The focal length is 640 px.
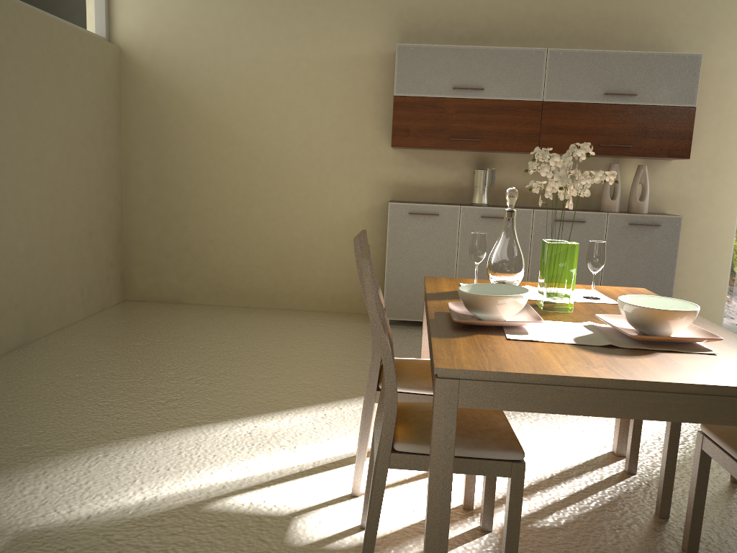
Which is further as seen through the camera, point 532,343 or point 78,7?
point 78,7

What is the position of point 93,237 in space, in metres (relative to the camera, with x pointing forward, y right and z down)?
(5.14, -2.22, -0.32)

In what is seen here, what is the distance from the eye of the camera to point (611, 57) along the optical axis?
486 centimetres

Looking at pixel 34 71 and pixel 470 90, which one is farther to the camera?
pixel 470 90

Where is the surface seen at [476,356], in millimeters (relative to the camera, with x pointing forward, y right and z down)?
(1693, 287, 211)

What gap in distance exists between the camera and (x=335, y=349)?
4531mm

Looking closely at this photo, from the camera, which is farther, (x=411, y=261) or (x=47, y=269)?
(x=411, y=261)

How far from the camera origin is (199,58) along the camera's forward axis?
17.7 ft

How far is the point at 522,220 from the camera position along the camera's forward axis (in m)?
5.10

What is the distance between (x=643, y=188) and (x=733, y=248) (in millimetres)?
1070

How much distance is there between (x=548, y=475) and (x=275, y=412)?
1396mm

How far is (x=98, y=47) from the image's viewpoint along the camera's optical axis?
5063mm

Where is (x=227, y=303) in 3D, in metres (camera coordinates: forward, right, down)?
(5.73, -1.26, 0.24)

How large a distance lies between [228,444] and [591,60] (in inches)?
153

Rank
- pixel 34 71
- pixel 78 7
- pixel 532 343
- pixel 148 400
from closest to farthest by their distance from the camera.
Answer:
pixel 532 343, pixel 148 400, pixel 34 71, pixel 78 7

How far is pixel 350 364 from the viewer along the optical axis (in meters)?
4.19

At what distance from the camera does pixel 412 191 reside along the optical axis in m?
5.46

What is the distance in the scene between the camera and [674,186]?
5.31 meters

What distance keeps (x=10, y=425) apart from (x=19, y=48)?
2.45 meters

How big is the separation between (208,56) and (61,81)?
1.27 metres

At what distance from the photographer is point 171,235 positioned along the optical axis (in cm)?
567

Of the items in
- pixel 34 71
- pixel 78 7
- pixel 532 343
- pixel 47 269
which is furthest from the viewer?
pixel 78 7

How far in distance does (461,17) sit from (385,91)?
85cm
